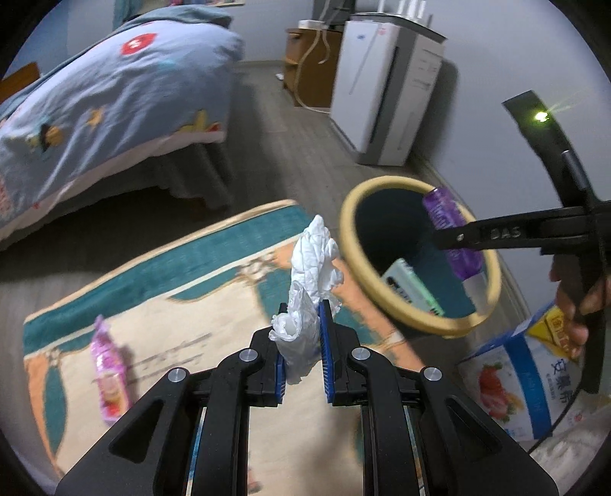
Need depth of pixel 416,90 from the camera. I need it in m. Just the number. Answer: 0.609
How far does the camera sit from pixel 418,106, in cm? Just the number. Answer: 66.7
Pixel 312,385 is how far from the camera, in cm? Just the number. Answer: 19.7
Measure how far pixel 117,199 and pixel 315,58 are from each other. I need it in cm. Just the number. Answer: 115.4
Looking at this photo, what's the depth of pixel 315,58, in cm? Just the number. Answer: 93.7
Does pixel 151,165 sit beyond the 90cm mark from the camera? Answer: no
